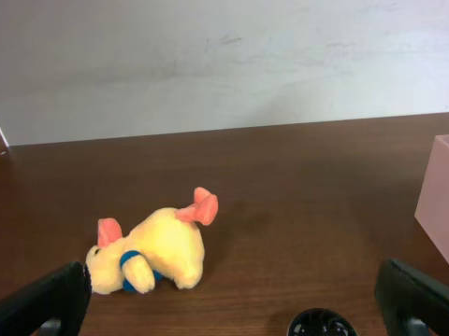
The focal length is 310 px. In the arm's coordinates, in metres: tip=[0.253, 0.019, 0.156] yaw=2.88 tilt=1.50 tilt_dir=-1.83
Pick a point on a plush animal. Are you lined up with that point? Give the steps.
Plush animal: at (160, 252)
Where the gripper would land if lowered vertically: below the image
Error right in the image ≈ -0.083 m
Error up in the image ≈ 0.143 m
Image right, in the arm's axes = (cos(yaw), sin(yaw)) = (cos(2.88), sin(2.88)) = (-0.966, 0.259)
Image up, in the arm's axes = (-sin(yaw), cos(yaw)) = (-0.259, -0.966)
Move = error right * image right + error up * image up = -0.083 * (-0.966, 0.259) + 0.143 * (-0.259, -0.966) = (0.043, -0.160) m
New position = tip + move = (0.253, 0.019) + (0.043, -0.160) = (0.296, -0.141) m
Distance to move = sqrt(0.043^2 + (-0.160)^2) = 0.166 m
Lined up (within 0.02 m)? 0.166 >= 0.02, so no
